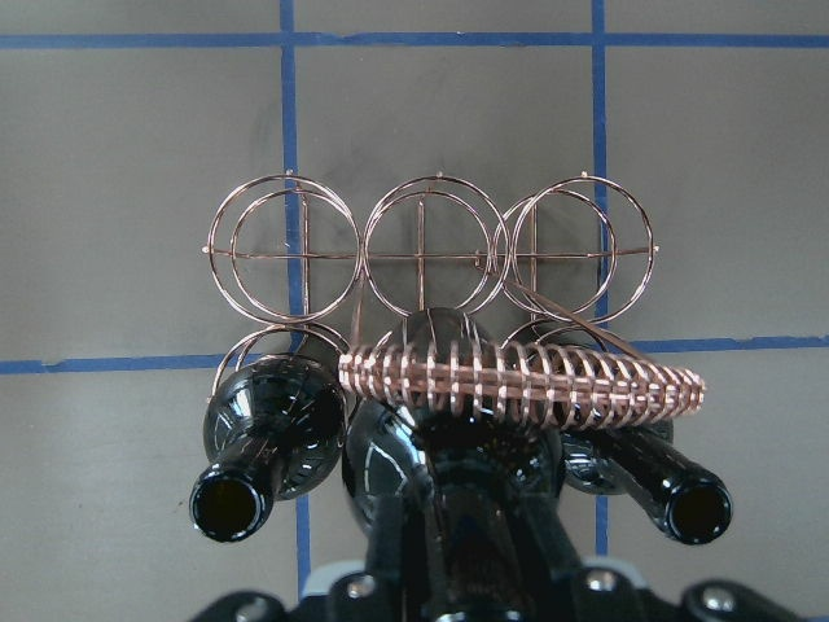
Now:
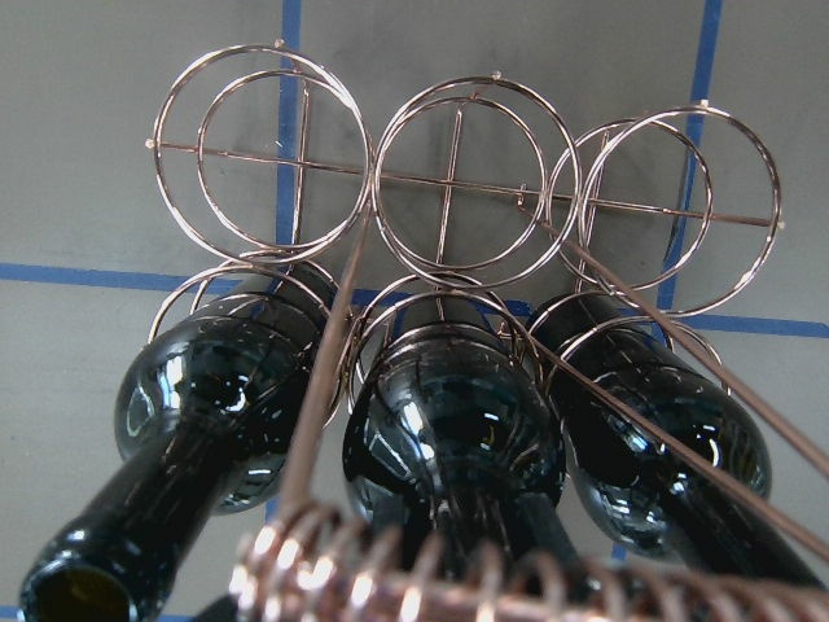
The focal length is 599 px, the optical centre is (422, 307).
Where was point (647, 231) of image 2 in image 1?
[577, 276]
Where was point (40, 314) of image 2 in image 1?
[104, 397]
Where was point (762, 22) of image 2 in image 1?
[635, 117]
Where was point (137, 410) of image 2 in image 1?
[218, 427]
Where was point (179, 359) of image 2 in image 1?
[243, 391]
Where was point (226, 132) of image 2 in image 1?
[248, 240]
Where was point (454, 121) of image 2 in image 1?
[417, 210]
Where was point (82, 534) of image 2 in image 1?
[219, 465]
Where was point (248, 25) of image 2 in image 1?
[258, 159]
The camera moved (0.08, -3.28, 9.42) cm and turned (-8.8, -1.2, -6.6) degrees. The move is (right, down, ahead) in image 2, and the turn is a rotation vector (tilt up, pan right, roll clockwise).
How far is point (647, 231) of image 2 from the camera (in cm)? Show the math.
In image 1: (577, 276)
Lens distortion: small
With the camera's turn undone = (577, 276) rotated by (8.8, 1.2, 6.6) degrees = (601, 201)
Shift in x = 601 - 647 = -46 px
Pixels from centre = 601 - 422 = 179 px
Depth = (focal length * move right - pixels from centre * move ahead) / shift = (599 * 0.08 - 179 * 9.42) / (-46) = (47.92 - 1686.18) / (-46) = -1638.26 / (-46) = 35.6 cm
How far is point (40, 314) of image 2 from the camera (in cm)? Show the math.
In image 1: (104, 397)
Lens distortion: small
With the camera's turn undone = (104, 397) rotated by (8.8, 1.2, 6.6) degrees = (119, 268)
Shift in x = 119 - 40 = 79 px
Pixels from centre = 119 - 422 = -303 px
Depth = (focal length * move right - pixels from centre * move ahead) / shift = (599 * 0.08 - (-303) * 9.42) / 79 = (47.92 - (-2854.26)) / 79 = 2902.18 / 79 = 36.7 cm
